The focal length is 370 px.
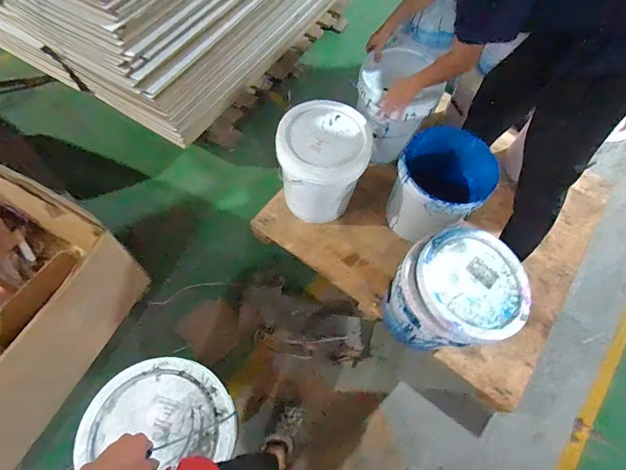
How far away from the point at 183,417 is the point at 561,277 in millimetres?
1406

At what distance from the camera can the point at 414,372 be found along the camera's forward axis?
1363mm

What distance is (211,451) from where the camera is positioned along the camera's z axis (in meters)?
0.767

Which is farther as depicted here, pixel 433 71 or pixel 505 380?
pixel 505 380

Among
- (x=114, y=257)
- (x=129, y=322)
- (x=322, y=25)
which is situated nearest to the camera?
(x=114, y=257)

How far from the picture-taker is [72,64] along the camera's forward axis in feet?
4.955

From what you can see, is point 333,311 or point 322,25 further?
point 322,25

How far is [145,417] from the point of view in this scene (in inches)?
31.11

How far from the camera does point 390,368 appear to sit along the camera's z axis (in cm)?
137.8

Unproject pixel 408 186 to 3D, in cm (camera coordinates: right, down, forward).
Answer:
(30.8, -15.7, 118.3)

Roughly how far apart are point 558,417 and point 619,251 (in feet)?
2.487

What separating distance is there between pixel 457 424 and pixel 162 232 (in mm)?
1391

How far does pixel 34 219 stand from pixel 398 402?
59.88 inches

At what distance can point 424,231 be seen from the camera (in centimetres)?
120.7

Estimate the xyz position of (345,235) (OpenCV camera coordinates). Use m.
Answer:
(0.130, 0.001, 1.470)

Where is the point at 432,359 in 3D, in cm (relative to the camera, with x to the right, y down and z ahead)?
(44.5, 46.4, 136.2)

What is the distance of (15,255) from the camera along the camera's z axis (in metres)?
1.314

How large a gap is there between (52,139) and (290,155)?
1.384 meters

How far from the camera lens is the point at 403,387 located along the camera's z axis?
4.440 ft

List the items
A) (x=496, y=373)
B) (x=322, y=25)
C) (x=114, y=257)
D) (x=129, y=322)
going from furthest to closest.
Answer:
(x=322, y=25) → (x=129, y=322) → (x=496, y=373) → (x=114, y=257)

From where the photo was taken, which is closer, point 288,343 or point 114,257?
point 114,257

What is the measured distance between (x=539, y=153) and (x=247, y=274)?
110.6cm

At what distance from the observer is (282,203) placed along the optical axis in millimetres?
1484
